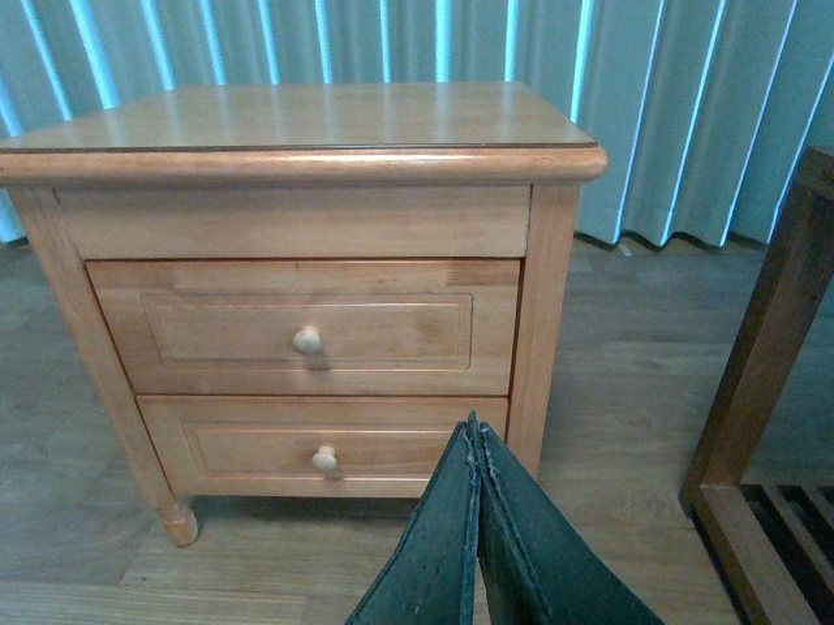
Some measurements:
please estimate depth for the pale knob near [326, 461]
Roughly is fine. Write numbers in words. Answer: five hundred thirty-seven millimetres
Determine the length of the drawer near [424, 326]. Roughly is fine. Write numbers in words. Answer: three hundred seventy-one millimetres
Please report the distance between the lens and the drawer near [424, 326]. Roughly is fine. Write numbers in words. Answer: four hundred sixty-four millimetres
